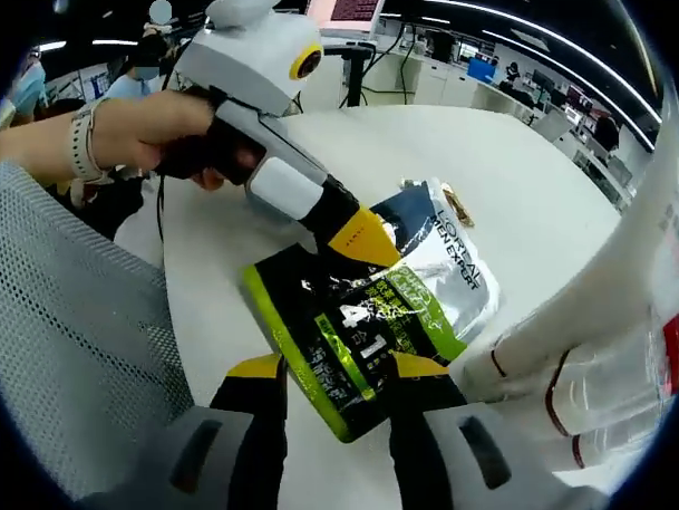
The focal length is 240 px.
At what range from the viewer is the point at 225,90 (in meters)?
0.079

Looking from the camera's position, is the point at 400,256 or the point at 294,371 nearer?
the point at 294,371

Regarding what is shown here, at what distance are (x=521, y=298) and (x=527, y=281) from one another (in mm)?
25

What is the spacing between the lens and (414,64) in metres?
2.398

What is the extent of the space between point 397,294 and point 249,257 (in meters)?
0.107

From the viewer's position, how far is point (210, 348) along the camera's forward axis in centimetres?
12.1

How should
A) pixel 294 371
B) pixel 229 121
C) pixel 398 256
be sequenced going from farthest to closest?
pixel 398 256 → pixel 294 371 → pixel 229 121

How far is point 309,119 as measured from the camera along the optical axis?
0.322 metres

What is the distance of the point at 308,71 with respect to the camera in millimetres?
107

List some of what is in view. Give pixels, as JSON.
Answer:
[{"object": "grey mesh chair", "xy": [65, 352]}, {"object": "white tube", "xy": [611, 318]}]

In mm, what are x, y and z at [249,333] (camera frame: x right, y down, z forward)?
(-55, 48, 131)

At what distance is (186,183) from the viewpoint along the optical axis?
21.6cm

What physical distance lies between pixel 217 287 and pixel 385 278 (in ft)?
0.371

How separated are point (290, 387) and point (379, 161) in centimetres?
24.2

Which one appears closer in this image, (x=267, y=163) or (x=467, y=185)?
(x=267, y=163)

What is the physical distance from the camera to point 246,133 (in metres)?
0.087

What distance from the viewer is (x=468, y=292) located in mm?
149

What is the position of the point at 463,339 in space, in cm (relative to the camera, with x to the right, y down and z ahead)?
(8.1, 5.6, 13.2)
